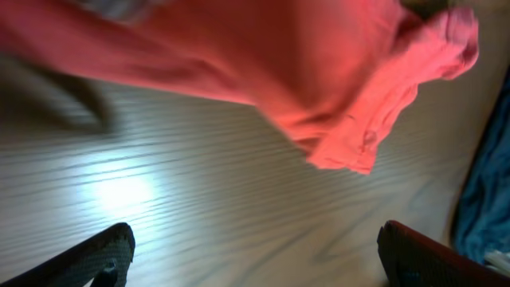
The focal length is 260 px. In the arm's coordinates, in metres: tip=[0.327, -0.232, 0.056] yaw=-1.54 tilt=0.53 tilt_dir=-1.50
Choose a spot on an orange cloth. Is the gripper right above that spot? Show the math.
Orange cloth: at (252, 67)
Where the gripper would land: (197, 160)
Error right in the picture ≈ 0.030 m
Error up in the picture ≈ 0.050 m
Picture right, in the arm's axes = (cos(yaw), sin(yaw)) = (cos(-1.54), sin(-1.54)) = (0.031, -1.000)
Picture up, in the arm's axes = (-sin(yaw), cos(yaw)) = (1.000, 0.031)
Move = error right * picture right + error up * picture up = 0.030 * (0.031, -1.000) + 0.050 * (1.000, 0.031) = (0.051, -0.028) m
New position = tip + move = (0.327, -0.232) + (0.051, -0.028) = (0.378, -0.260) m
Distance to move = sqrt(0.051^2 + (-0.028)^2) = 0.058 m
Lined up (within 0.02 m)? 0.058 >= 0.02, so no
